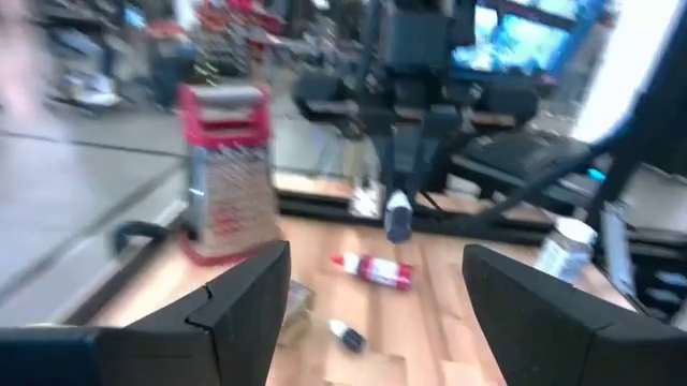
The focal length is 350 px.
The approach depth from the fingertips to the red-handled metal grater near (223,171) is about 35.7 cm.
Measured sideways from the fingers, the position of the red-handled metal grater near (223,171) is 17.8 cm left.
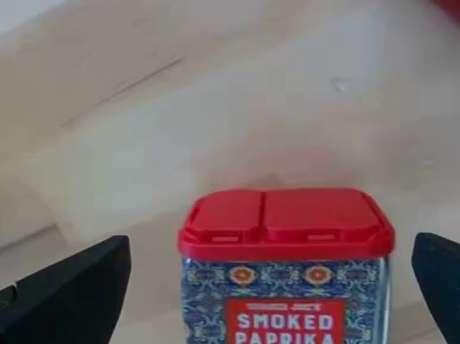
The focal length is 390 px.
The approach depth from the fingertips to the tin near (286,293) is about 0.6 cm.
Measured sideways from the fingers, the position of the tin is 0.2 cm right.
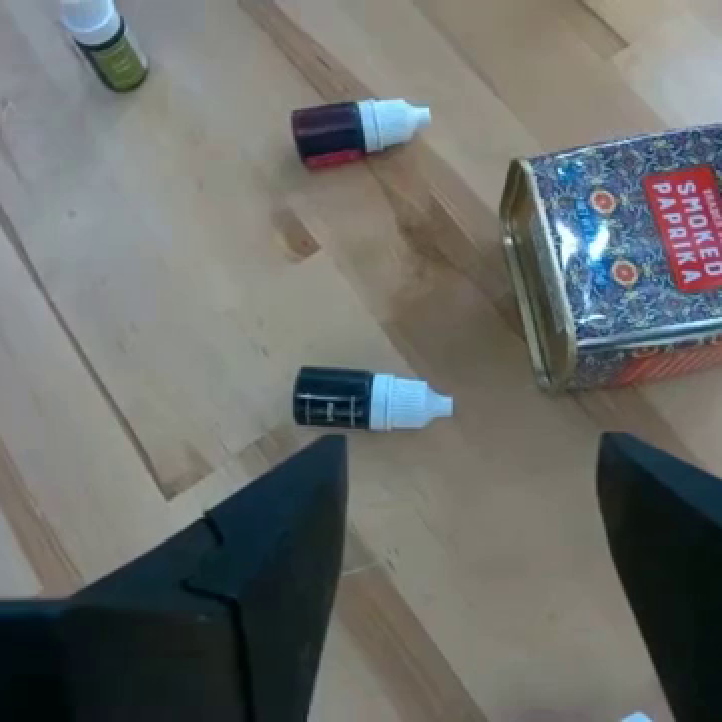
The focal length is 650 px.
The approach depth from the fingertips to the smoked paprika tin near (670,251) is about 8.6 cm.
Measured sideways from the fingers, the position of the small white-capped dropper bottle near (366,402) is 2.8 cm left.
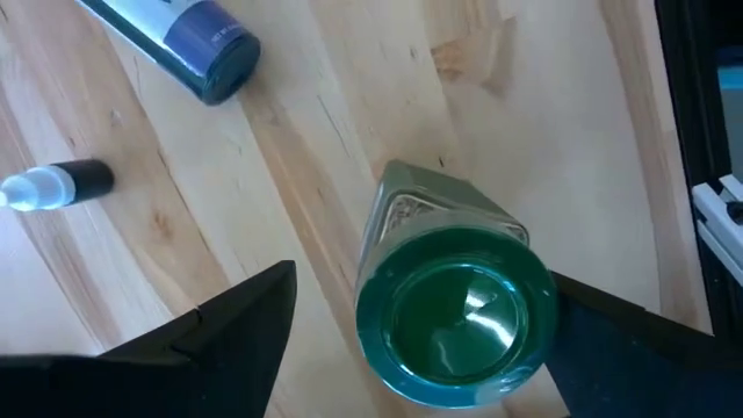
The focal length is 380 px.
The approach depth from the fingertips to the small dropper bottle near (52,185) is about 5.2 cm.
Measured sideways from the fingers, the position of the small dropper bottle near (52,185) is 14.4 cm left.
